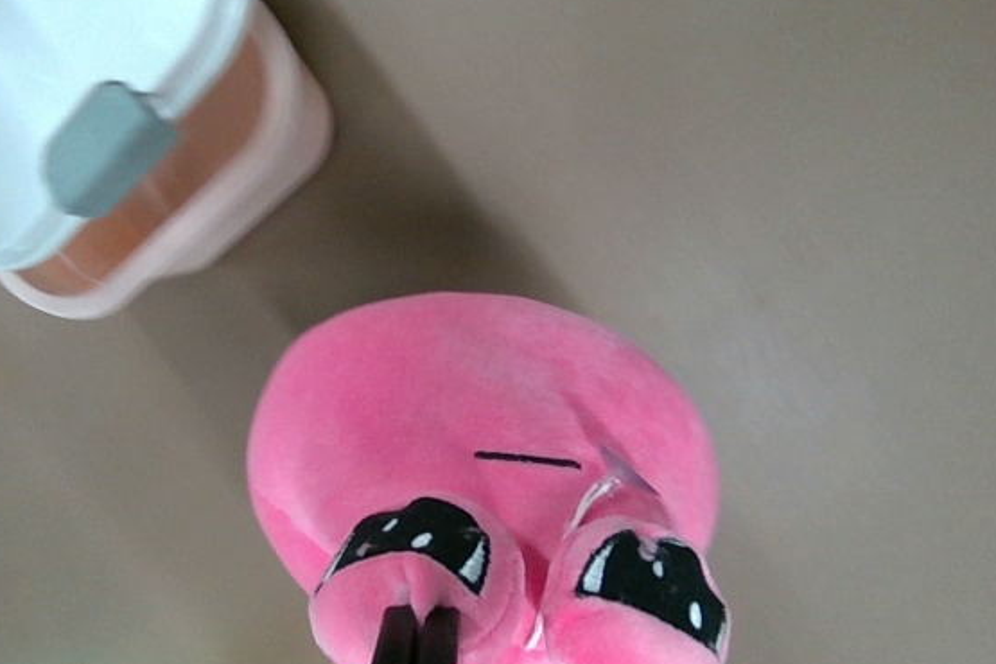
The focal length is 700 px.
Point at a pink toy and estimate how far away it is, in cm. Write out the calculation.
Location: (476, 453)
Endpoints: (250, 448), (709, 540)
Apparent span = sqrt((709 - 250)**2 + (540 - 448)**2) = 468 px
Physical span ~ 14.4 cm
Distance from the camera = focal length * physical span / apparent span = 700 * 14.4 / 468 = 21.5 cm
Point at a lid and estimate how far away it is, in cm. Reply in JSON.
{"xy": [45, 76], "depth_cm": 32.1}
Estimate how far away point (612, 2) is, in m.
0.47
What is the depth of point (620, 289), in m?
0.51
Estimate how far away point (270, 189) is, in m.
0.48
